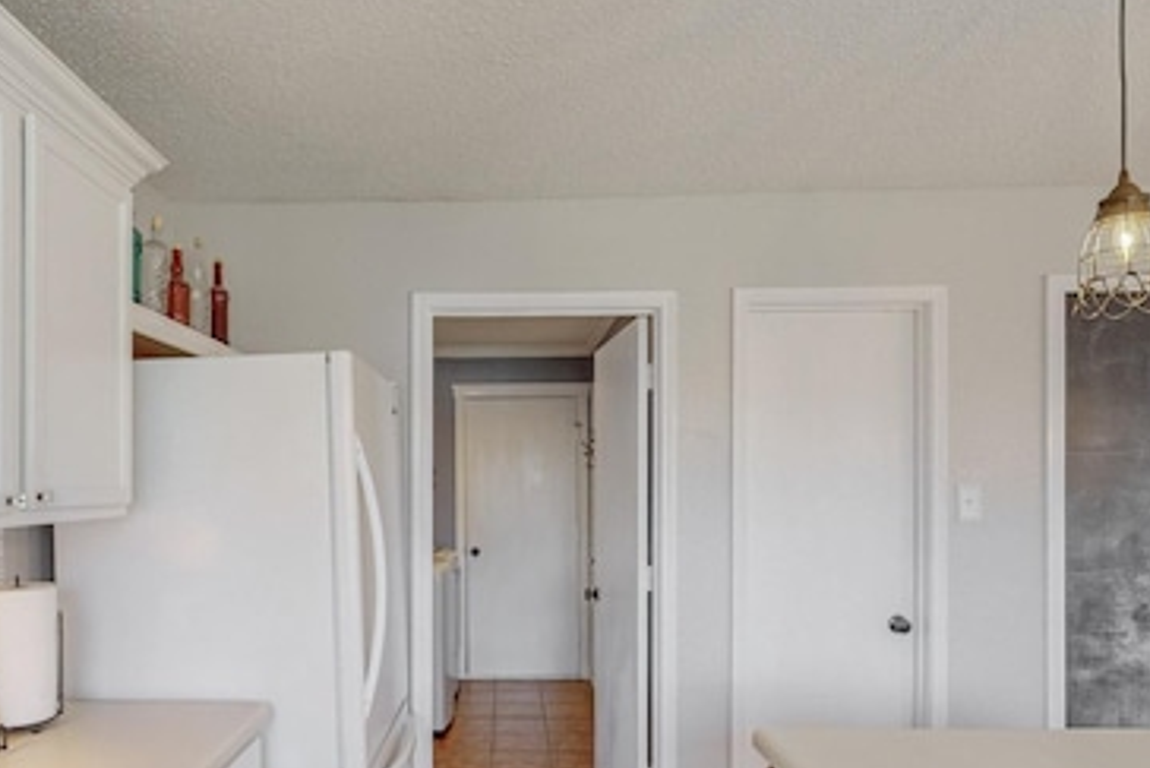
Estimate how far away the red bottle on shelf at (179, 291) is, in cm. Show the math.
Endpoints: (178, 246), (178, 323)
True size ~ 20.6 cm
Size in pixels = 323 - 246 = 77 px
Focal length ~ 880 px
Distance = focal length * true size / size in pixels = 880 * 20.6 / 77 = 235.4 cm
